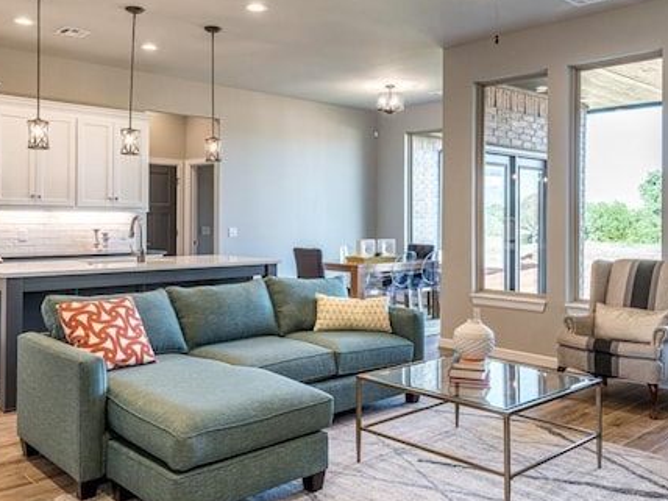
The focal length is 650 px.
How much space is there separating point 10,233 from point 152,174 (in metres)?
2.96

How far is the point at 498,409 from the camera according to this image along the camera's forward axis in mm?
2826

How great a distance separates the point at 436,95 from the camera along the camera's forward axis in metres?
8.83

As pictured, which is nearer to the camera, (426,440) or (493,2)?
(426,440)

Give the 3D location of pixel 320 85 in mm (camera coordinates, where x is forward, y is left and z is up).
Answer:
(8119, 169, 2098)

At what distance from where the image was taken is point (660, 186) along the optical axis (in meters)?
5.07

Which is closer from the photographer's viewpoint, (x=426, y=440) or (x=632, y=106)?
(x=426, y=440)

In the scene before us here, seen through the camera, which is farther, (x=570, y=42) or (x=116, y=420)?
(x=570, y=42)

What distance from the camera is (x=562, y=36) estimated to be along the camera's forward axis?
5490 millimetres

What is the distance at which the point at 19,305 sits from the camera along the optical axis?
4.25 m

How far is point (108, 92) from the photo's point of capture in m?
7.07

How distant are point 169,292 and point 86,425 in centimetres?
131

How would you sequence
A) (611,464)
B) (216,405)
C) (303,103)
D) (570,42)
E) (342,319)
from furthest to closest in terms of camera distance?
(303,103), (570,42), (342,319), (611,464), (216,405)

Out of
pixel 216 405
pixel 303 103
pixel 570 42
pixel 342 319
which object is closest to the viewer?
pixel 216 405

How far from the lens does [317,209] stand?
928cm

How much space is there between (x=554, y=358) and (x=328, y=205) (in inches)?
178

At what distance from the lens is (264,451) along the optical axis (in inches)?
111

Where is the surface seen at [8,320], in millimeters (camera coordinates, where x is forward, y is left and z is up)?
(4231, 2112, -452)

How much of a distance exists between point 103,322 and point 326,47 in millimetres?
3953

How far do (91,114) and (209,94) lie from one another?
1.68 meters

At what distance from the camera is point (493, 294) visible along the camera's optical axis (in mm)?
6102

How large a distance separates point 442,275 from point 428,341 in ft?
2.71

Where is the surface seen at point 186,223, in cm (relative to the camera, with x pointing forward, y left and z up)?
(930, 212, 39)
